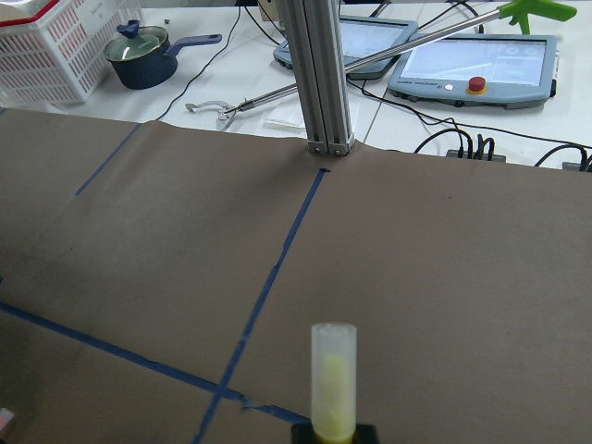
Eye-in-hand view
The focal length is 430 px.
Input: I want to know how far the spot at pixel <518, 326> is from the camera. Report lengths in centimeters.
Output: I'd say 44.3 centimeters.
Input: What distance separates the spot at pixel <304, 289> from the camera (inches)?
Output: Roughly 20.5 inches from the viewpoint.
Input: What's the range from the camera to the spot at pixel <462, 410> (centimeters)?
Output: I'd say 40.2 centimeters.
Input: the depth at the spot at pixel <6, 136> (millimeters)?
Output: Depth: 894 millimeters.
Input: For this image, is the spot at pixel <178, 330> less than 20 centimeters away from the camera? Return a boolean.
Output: false
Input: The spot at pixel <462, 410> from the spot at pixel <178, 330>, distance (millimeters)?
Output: My estimate is 323 millimeters.
